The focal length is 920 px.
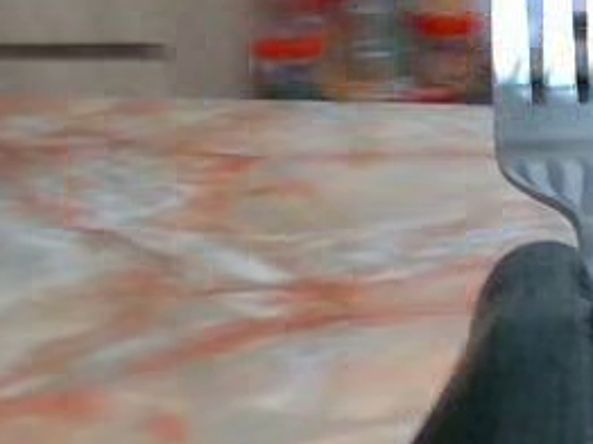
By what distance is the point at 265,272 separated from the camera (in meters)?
0.510

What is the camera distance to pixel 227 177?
0.688m

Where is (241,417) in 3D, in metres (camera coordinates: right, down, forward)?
(-0.022, 0.081, 0.375)

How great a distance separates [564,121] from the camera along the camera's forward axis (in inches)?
4.63

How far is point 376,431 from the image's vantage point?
1.150 feet

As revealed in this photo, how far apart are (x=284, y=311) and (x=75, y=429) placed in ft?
0.401

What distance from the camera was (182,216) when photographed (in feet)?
2.009

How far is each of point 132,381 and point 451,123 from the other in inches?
18.48

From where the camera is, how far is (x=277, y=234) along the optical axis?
22.29 inches

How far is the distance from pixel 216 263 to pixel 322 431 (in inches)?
7.58

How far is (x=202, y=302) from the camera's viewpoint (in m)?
0.485

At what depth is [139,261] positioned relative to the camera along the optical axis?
54.6cm

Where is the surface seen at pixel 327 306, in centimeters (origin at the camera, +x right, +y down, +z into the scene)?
(1.6, 4.3, 46.3)

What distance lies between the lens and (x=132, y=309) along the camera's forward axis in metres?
0.485

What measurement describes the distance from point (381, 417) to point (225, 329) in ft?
0.382

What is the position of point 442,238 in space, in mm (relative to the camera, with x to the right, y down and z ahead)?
(87, 10, 533)
